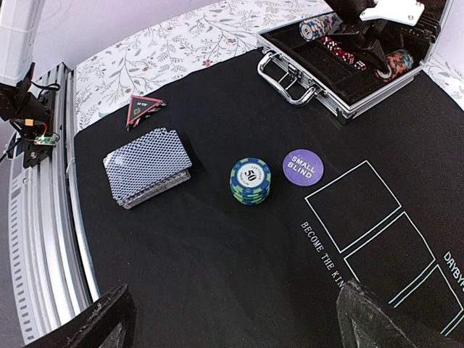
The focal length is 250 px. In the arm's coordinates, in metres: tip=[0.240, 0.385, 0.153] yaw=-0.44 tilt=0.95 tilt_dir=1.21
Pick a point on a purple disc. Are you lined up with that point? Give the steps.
Purple disc: at (303, 167)
Going straight down, the gripper lands at: (252, 298)
Error right in the image: about 0.064 m
Error up in the image: about 0.136 m
Image right, in the arm's axes = (cos(yaw), sin(yaw)) = (cos(-0.44), sin(-0.44)) = (0.905, -0.426)
Image up, in the arm's axes = (-sin(yaw), cos(yaw)) = (0.426, 0.905)
Move = error right * image right + error up * image up = 0.064 * (0.905, -0.426) + 0.136 * (0.426, 0.905) = (0.116, 0.096) m
New position = tip + move = (0.240, 0.385) + (0.116, 0.096) = (0.356, 0.481) m
Distance to move = sqrt(0.116^2 + 0.096^2) = 0.151 m
Lined up (within 0.02 m)? 0.151 >= 0.02, so no
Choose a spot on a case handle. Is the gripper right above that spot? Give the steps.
Case handle: at (268, 57)
Going straight down, the gripper lands at: (252, 298)
Error right in the image: about 0.043 m
Error up in the image: about 0.314 m
Image right, in the arm's axes = (cos(yaw), sin(yaw)) = (cos(-0.44), sin(-0.44)) = (0.905, -0.426)
Image up, in the arm's axes = (-sin(yaw), cos(yaw)) = (0.426, 0.905)
Move = error right * image right + error up * image up = 0.043 * (0.905, -0.426) + 0.314 * (0.426, 0.905) = (0.173, 0.266) m
New position = tip + move = (0.240, 0.385) + (0.173, 0.266) = (0.413, 0.651) m
Distance to move = sqrt(0.173^2 + 0.266^2) = 0.317 m
Lined up (within 0.02 m)? 0.317 >= 0.02, so no
